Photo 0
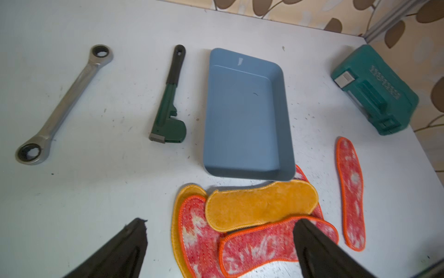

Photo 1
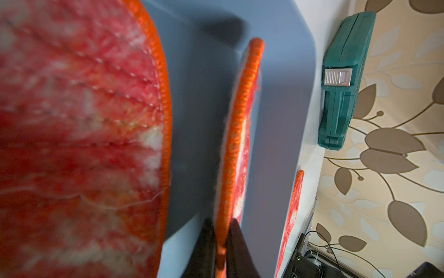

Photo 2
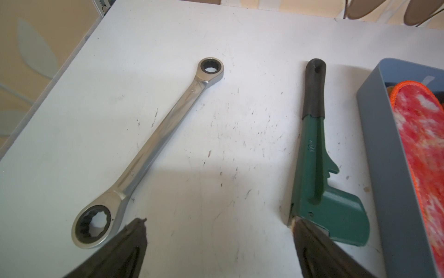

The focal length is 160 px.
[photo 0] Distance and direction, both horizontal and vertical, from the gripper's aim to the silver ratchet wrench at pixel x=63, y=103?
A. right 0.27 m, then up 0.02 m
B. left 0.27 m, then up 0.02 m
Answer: B
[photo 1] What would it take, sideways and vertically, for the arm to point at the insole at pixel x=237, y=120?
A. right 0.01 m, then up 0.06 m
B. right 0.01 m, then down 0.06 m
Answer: A
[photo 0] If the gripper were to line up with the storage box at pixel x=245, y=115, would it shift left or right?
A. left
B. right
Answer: B
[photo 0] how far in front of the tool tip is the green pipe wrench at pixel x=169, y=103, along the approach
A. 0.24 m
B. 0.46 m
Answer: A
